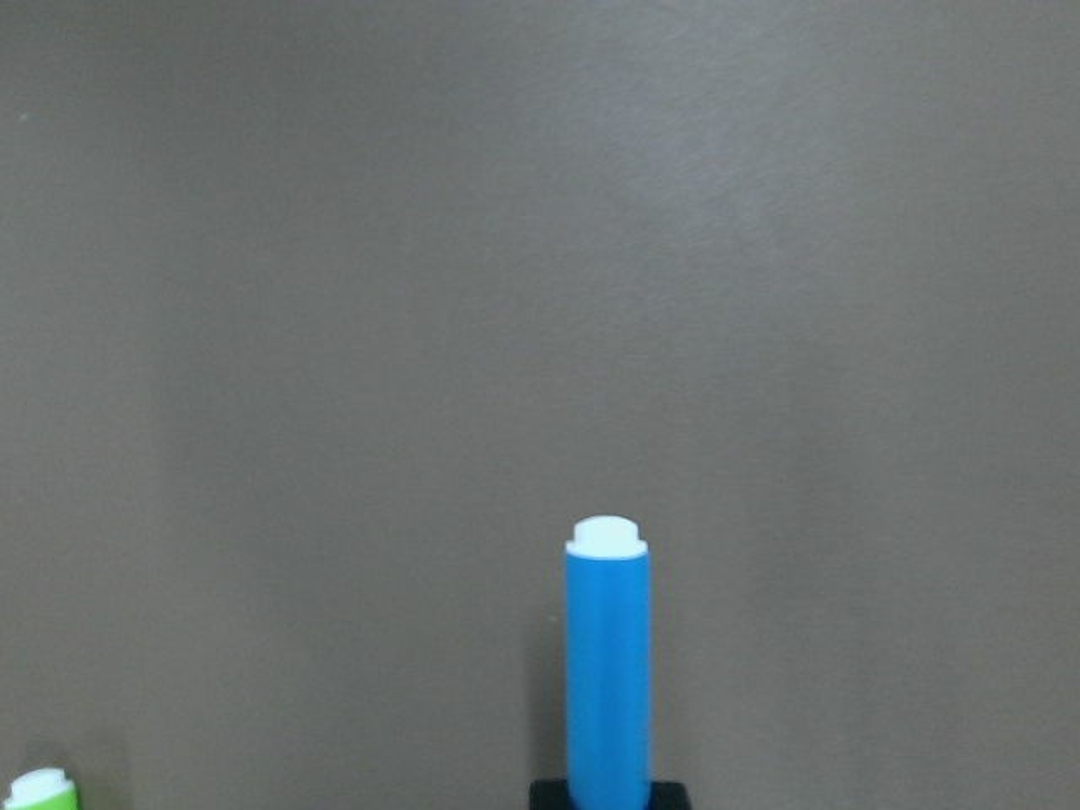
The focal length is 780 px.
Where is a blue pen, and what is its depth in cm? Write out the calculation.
Pixel: (604, 552)
Edges: (567, 663), (647, 663)
Span in the image = 647 - 567 = 80 px
Real span ≈ 1.4 cm
Distance = focal length * real span / span in the image = 780 * 1.4 / 80 = 13.7 cm
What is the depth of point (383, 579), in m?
0.190
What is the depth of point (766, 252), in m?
0.192
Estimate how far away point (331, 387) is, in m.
0.195
